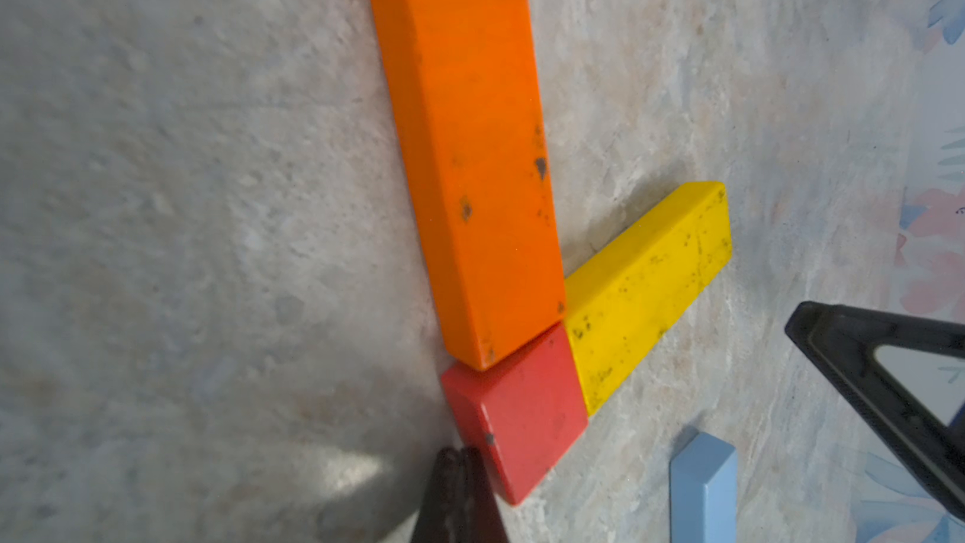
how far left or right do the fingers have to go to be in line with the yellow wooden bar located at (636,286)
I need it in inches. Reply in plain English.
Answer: My estimate is 2.0in right.
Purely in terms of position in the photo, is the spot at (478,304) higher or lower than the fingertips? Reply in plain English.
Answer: In the photo, the spot at (478,304) appears higher than the fingertips.
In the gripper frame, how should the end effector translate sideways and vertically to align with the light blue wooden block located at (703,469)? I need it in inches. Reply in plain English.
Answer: The gripper should go 3.9in right and 2.6in down.
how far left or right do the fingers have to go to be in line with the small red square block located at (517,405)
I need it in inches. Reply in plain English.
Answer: My estimate is 0.5in right.
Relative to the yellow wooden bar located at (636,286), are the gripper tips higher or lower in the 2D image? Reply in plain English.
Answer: The gripper tips are lower in the 2D image.
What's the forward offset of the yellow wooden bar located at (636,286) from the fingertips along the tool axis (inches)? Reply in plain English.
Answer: 1.3in or so.
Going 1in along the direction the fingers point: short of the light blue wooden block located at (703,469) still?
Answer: yes
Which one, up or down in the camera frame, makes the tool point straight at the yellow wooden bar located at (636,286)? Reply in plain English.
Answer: Up, as the camera sees it.
